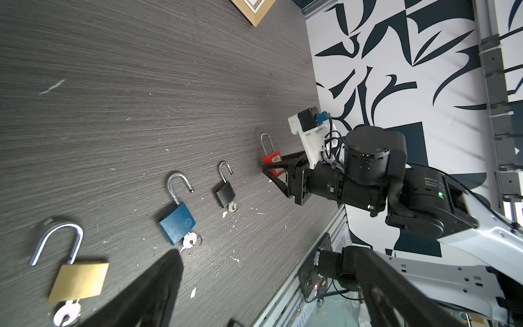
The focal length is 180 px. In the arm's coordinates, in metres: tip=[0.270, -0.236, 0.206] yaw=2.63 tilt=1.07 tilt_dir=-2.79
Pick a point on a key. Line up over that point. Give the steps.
Key: at (68, 312)
Spot straight below the gripper: (266, 262)
Gap right in the picture: about -0.045 m
Gap up in the picture: about -0.056 m
Picture right, in the arm's axes = (cos(yaw), sin(yaw)) = (cos(2.63), sin(2.63)) = (-0.872, 0.490)
Picture up, in the arm's axes = (-sin(yaw), cos(yaw)) = (-0.490, -0.872)
Move = gap right * picture right + gap up * picture up = -0.045 * (-0.872, 0.490) + (-0.056) * (-0.490, -0.872) = (0.067, 0.027) m
Goal = tip + move = (0.270, -0.236) + (0.067, 0.027) = (0.337, -0.209) m
Distance to move = sqrt(0.067^2 + 0.027^2) = 0.072 m
Lined up before the move (within 0.02 m)? 0.072 >= 0.02, so no
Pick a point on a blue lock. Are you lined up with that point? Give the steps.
Blue lock: at (177, 224)
Spot straight below the gripper: (266, 262)
Gap right in the picture: about 0.035 m (as if seen from straight overhead; perspective puts the point's pixel left of the landing spot)
Gap up in the picture: about 0.008 m
Picture right, in the arm's axes = (cos(yaw), sin(yaw)) = (cos(2.63), sin(2.63)) = (-0.872, 0.490)
Picture up, in the arm's axes = (-sin(yaw), cos(yaw)) = (-0.490, -0.872)
Move = gap right * picture right + gap up * picture up = 0.035 * (-0.872, 0.490) + 0.008 * (-0.490, -0.872) = (-0.034, 0.010) m
Goal = tip + move = (0.270, -0.236) + (-0.034, 0.010) = (0.236, -0.226) m
Distance to move = sqrt((-0.034)^2 + 0.010^2) = 0.035 m
Lined up (within 0.02 m)? 0.035 >= 0.02, so no
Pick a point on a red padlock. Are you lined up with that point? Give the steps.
Red padlock: at (271, 158)
Spot straight below the gripper: (266, 262)
Gap right in the picture: about 0.205 m
Gap up in the picture: about 0.119 m
Picture right, in the arm's axes = (cos(yaw), sin(yaw)) = (cos(2.63), sin(2.63)) = (-0.872, 0.490)
Picture up, in the arm's axes = (-sin(yaw), cos(yaw)) = (-0.490, -0.872)
Move = gap right * picture right + gap up * picture up = 0.205 * (-0.872, 0.490) + 0.119 * (-0.490, -0.872) = (-0.237, -0.003) m
Goal = tip + move = (0.270, -0.236) + (-0.237, -0.003) = (0.033, -0.239) m
Distance to move = sqrt((-0.237)^2 + (-0.003)^2) = 0.237 m
Lined up (within 0.02 m)? 0.237 >= 0.02, so no
